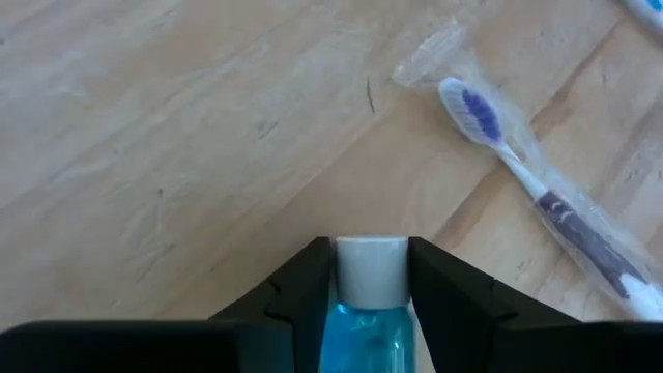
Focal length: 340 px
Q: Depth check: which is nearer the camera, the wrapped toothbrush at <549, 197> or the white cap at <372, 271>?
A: The white cap.
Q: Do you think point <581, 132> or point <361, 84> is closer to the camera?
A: Point <361, 84>.
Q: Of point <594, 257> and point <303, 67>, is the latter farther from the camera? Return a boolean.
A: False
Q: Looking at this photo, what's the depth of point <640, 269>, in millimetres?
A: 143mm.
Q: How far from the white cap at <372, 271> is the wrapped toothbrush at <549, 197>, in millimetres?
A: 84mm.
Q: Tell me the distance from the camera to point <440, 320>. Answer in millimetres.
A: 79mm.
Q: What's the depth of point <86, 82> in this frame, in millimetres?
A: 81mm.
